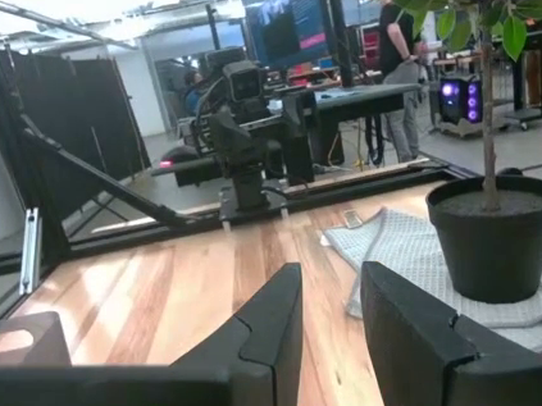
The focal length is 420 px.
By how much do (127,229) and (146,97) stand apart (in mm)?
4493

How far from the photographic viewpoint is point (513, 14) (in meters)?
0.333

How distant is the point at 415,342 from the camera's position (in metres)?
0.069

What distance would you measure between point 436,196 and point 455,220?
64 mm

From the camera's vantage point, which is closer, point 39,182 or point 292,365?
point 292,365

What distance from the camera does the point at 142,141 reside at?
5028 millimetres

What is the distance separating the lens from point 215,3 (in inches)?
186.78

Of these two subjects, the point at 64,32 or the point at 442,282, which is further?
the point at 64,32

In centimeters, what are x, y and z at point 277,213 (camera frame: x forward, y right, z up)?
(75.3, 1.2, -1.9)

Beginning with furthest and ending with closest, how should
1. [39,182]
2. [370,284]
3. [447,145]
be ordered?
1. [447,145]
2. [39,182]
3. [370,284]

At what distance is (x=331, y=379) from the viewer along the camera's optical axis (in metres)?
0.343

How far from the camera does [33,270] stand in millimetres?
680

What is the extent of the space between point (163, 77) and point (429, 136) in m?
3.167

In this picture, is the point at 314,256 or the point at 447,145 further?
the point at 447,145

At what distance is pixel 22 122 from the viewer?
0.695 meters

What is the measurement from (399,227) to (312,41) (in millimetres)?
654

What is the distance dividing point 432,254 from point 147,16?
16.339 feet

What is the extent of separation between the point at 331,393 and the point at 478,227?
18.9cm

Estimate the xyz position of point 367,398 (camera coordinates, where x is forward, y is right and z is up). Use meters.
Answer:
(0.315, 0.074, -0.151)

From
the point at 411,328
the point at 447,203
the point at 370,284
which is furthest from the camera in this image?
the point at 447,203

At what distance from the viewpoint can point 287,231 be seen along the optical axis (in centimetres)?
68.2

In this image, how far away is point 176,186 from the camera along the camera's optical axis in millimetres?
1124

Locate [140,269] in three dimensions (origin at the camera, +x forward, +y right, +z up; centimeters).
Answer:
(65.8, -20.3, -10.4)
